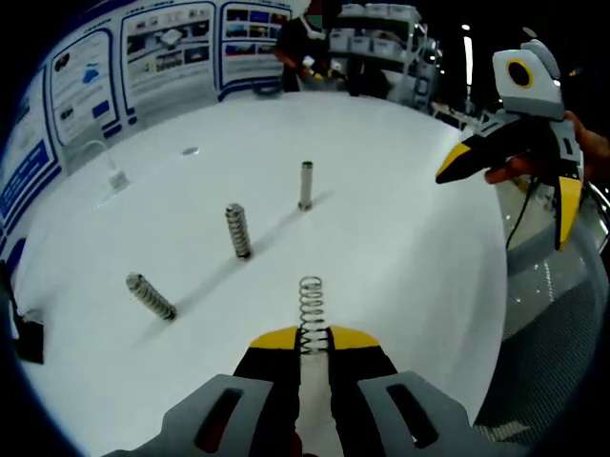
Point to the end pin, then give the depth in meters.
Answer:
[151,296], 0.105 meters

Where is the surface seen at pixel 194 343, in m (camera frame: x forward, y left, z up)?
(0.121, 0.087, -0.085)

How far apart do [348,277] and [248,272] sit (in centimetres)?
8.9

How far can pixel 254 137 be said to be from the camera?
1.327 ft

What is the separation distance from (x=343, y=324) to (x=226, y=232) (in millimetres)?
147

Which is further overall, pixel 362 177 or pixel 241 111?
pixel 241 111

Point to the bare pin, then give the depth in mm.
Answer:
(305, 186), 213 mm

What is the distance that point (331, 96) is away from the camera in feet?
3.340

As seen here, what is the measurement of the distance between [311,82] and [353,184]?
133.8 cm

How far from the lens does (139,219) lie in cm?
20.7

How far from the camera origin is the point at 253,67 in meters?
1.642

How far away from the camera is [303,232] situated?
210mm

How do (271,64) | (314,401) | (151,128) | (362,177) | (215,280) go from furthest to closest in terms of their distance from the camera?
(271,64) → (151,128) → (362,177) → (215,280) → (314,401)

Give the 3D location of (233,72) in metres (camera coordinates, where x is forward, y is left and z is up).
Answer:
(1.546, 0.794, 1.715)

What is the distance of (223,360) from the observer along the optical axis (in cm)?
11.6

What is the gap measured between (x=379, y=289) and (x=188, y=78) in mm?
2206

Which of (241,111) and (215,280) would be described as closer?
(215,280)

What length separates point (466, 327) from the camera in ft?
0.445

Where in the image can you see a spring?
(310, 303)

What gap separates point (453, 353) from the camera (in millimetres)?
120
